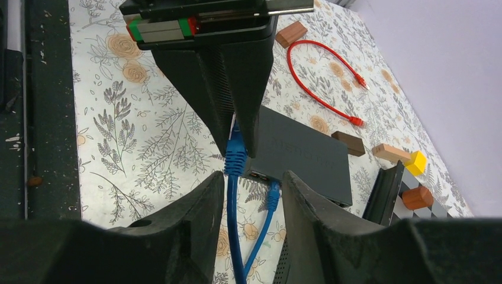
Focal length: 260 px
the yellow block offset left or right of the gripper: 12.0 inches to the right
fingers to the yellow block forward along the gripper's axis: 7.6 inches
